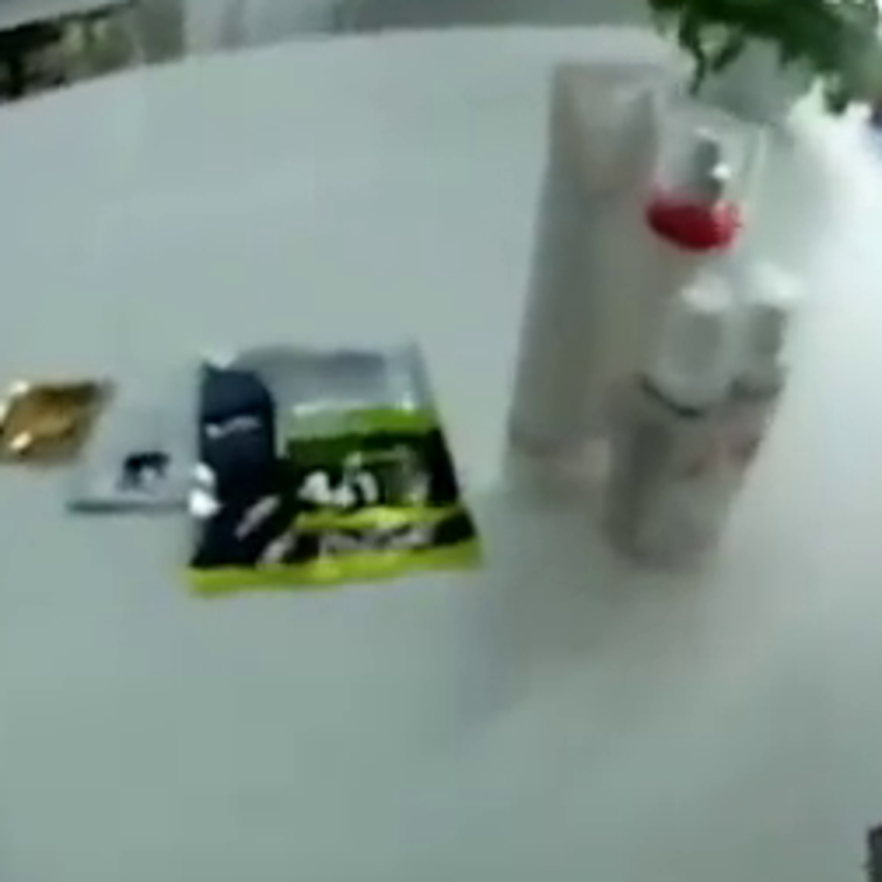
<question>Sweeping your eyes across the image from left to right, which do you reach first, the green packet at (323, 463) or the potted plant at (768, 15)?</question>
<answer>The green packet</answer>
<question>Suppose the picture is reflected across a vertical line. Would the green packet at (323, 463) then sit to the left or right of the potted plant at (768, 15)?</question>
<answer>Right</answer>
<question>If a horizontal line sweeps down the photo from its top edge, which would it touch first, the potted plant at (768, 15) or the green packet at (323, 463)?</question>
<answer>The potted plant</answer>
<question>If the lens is focused on the green packet at (323, 463), should I tell the photographer to turn the focus nearer or farther to sharpen the potted plant at (768, 15)?</question>
<answer>Farther</answer>
